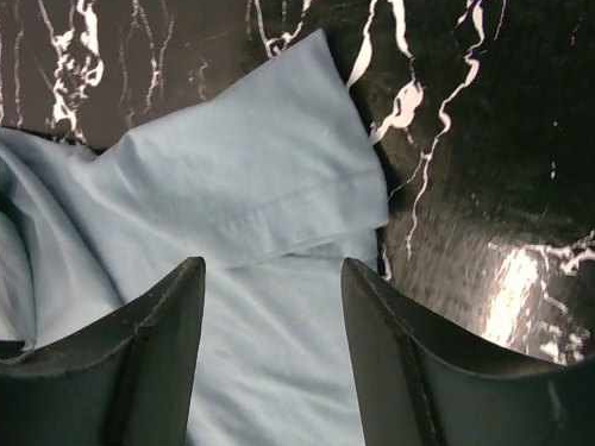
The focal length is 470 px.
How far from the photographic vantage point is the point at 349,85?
21.5 cm

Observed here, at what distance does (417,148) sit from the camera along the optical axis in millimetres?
206

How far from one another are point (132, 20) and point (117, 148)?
0.079 meters

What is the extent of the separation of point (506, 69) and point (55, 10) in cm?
29.6

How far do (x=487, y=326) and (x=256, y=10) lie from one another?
0.611 feet

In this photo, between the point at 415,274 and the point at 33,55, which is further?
the point at 33,55

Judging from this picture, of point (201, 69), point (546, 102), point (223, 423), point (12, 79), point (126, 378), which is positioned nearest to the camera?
point (126, 378)

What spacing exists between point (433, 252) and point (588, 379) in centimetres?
18.0

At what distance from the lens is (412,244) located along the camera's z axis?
0.219m

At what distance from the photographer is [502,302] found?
204mm

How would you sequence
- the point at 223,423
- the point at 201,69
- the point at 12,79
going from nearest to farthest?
the point at 201,69
the point at 223,423
the point at 12,79

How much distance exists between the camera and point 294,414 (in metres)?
0.282

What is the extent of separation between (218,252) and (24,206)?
213 mm

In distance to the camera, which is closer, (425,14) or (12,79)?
(425,14)

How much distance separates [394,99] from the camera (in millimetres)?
206

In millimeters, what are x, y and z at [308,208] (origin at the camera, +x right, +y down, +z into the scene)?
(5, -7, 235)

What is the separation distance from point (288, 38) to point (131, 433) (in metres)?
0.196

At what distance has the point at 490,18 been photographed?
17.8cm

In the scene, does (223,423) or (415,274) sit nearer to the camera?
(415,274)

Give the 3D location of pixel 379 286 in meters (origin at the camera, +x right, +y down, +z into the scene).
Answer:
(0.020, 0.016, 0.118)

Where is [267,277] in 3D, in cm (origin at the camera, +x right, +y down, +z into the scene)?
(-1.8, 3.1, 26.7)

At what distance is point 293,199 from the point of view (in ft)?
0.786

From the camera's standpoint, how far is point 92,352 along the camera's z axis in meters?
0.075
